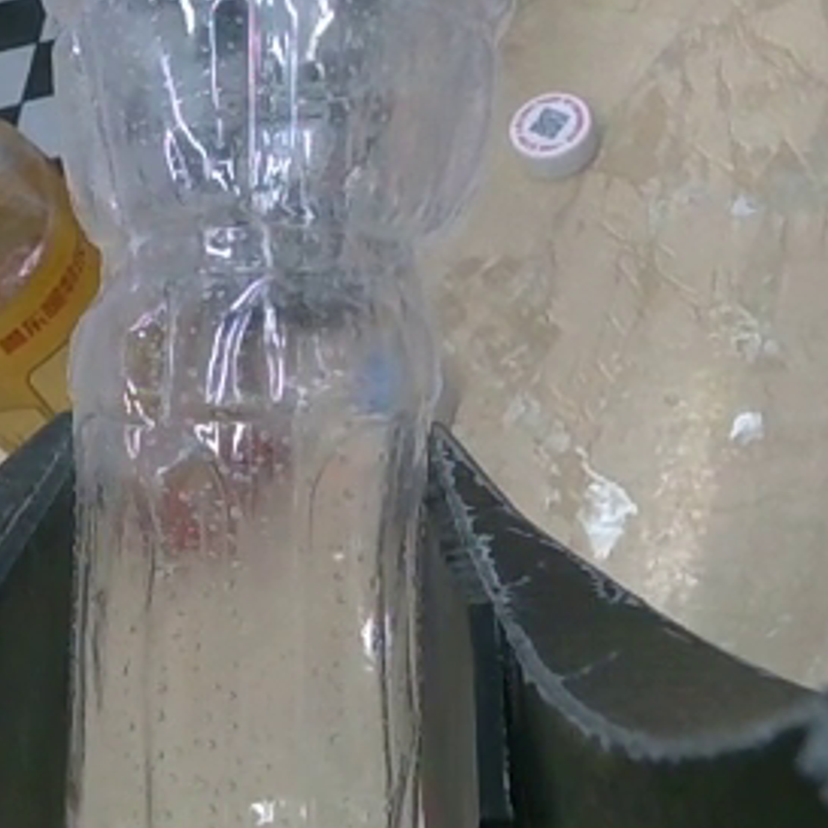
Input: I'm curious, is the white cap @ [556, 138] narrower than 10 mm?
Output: No
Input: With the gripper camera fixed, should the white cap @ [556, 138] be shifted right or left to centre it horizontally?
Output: Left
